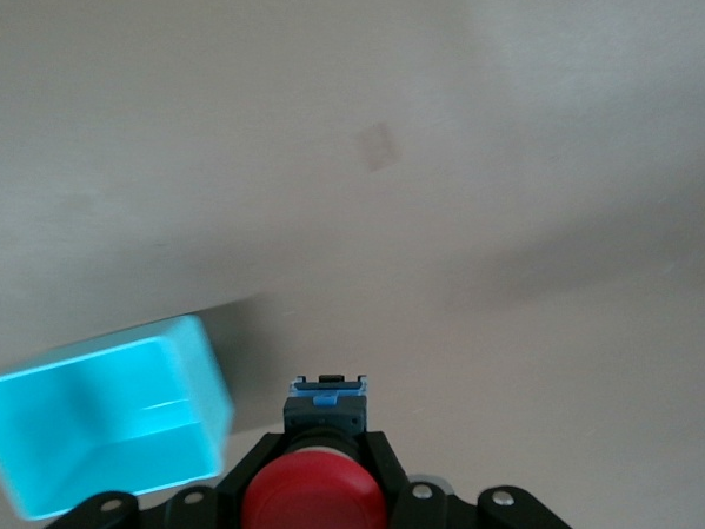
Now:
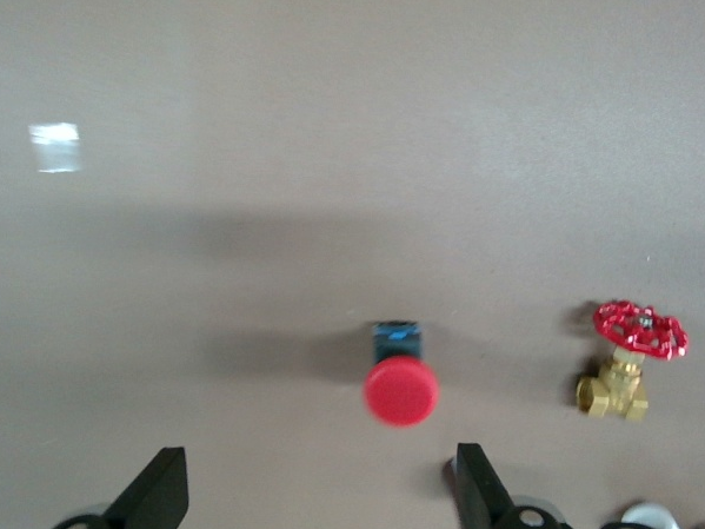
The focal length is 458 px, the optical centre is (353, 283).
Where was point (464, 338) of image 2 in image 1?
out of view
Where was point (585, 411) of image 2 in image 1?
out of view
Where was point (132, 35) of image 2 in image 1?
[426, 23]
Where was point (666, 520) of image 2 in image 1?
out of view
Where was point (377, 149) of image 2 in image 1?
[661, 49]
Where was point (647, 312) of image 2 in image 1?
out of view
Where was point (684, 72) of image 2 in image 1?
out of view
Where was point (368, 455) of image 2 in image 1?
[697, 321]
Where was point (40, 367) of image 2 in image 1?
[396, 348]
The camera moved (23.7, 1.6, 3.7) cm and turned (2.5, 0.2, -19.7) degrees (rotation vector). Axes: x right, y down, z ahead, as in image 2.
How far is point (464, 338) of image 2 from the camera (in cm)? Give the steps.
Match in image 1: out of view, so can't triangulate
Depth by eye ≈ 30.3 cm
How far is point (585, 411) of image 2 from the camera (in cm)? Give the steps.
Match in image 1: out of view, so can't triangulate
Depth by eye ≈ 29.0 cm
